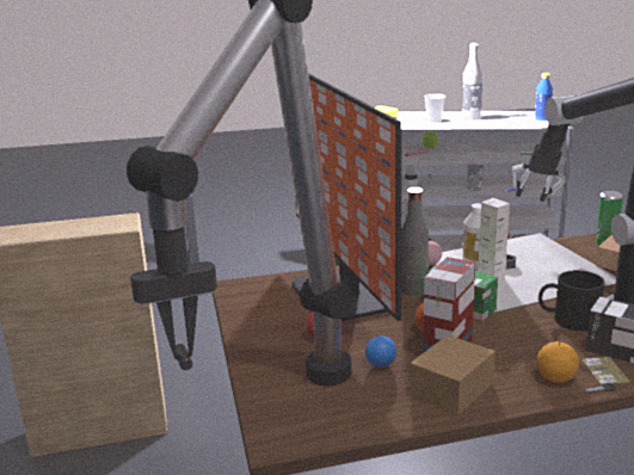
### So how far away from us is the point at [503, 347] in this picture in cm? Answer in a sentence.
The distance from the camera to the point at [503, 347] is 145 centimetres.

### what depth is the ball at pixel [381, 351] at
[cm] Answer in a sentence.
The ball at pixel [381, 351] has a depth from the camera of 137 centimetres.

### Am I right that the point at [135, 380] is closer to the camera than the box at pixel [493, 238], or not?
No

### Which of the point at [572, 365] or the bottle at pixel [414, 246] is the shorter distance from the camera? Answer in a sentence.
Between the point at [572, 365] and the bottle at pixel [414, 246], the one closer to the camera is the point at [572, 365].

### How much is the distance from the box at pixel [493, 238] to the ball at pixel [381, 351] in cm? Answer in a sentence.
The ball at pixel [381, 351] lies at a distance from the box at pixel [493, 238] of about 44 centimetres.

